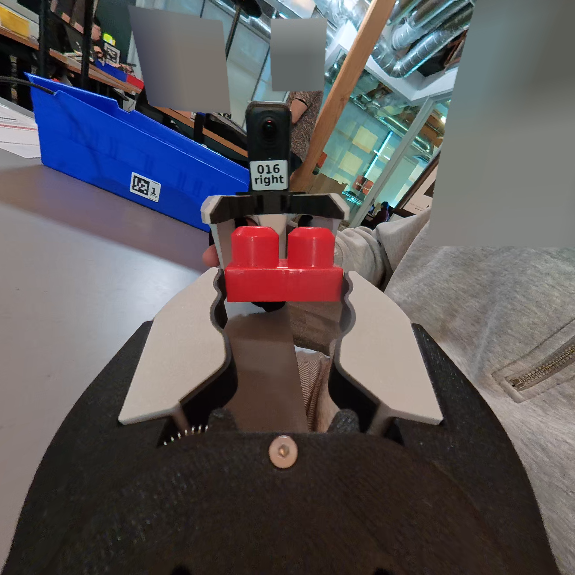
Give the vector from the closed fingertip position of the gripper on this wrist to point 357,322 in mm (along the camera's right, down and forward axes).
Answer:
(27, 22, -55)

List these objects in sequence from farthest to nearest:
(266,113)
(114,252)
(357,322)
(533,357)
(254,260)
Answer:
1. (114,252)
2. (266,113)
3. (533,357)
4. (254,260)
5. (357,322)

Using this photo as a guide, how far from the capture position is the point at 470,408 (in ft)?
0.202

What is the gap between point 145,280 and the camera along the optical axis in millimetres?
242

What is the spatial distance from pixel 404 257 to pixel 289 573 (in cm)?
33.4

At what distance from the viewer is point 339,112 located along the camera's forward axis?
2455 millimetres

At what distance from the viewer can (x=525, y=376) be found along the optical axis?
0.550 ft

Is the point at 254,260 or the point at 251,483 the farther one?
the point at 254,260

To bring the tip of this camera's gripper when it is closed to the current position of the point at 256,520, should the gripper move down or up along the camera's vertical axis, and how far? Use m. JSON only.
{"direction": "down", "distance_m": 0.049}

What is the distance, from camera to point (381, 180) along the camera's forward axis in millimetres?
3673

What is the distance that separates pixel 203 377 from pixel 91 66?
4.315 meters

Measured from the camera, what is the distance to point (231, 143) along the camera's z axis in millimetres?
1476

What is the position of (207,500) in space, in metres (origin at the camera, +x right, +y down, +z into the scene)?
(-0.014, 0.038, 0.043)

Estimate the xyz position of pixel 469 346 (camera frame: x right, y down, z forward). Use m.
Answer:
(0.160, 0.052, 0.212)

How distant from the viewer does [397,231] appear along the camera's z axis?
1.190 ft

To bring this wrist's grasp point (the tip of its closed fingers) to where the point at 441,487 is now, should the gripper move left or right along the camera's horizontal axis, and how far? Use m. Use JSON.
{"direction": "right", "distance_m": 0.030}

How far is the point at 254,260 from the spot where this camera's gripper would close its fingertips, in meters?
0.025

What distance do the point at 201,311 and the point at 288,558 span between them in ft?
0.241

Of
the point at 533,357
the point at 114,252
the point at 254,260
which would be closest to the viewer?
the point at 254,260

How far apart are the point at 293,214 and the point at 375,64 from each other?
14.876 ft

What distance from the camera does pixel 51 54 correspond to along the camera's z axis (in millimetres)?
1941

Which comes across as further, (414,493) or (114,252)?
(114,252)

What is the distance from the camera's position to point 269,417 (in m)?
0.183

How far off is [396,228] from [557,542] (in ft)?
1.095

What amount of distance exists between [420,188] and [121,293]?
867 mm

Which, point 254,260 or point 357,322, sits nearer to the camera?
point 357,322

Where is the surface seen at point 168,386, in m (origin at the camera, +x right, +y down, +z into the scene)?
(-0.033, 0.028, 0.067)
